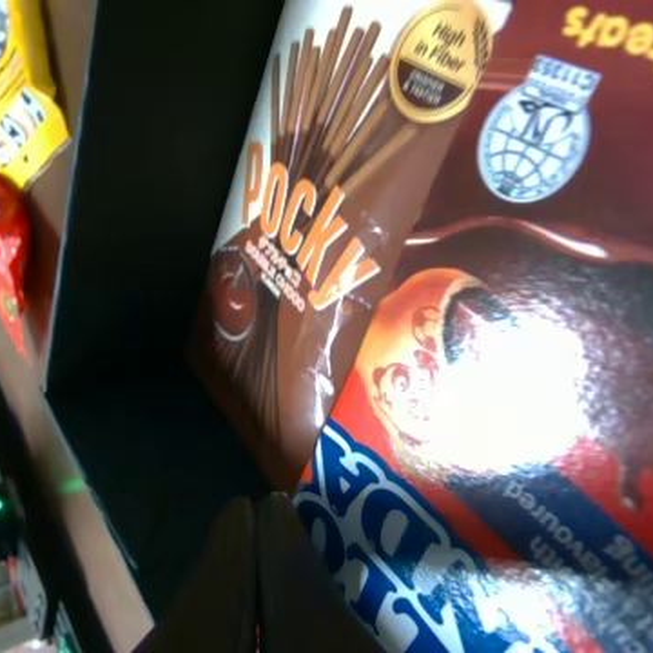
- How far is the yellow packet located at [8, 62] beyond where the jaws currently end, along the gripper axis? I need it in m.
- 0.353 m
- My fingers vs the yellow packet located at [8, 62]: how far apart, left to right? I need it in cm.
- left by 16.4 cm
